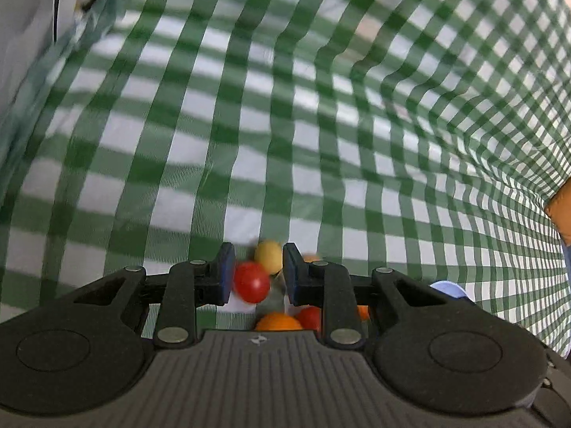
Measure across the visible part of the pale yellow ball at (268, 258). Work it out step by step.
Physical span ≈ 2.8 cm
Endpoints: (268, 240), (268, 274)
Apparent span = 274 - 240 = 34 px
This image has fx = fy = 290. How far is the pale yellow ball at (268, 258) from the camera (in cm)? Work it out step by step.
Depth = focal length · physical span / apparent span = 290 · 2.8 / 34 = 23.9 cm
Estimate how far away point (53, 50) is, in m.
0.215
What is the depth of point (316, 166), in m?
0.307
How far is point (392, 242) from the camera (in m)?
0.306
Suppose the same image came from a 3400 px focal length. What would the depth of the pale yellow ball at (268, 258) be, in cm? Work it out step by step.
Depth = focal length · physical span / apparent span = 3400 · 2.8 / 34 = 280.0 cm
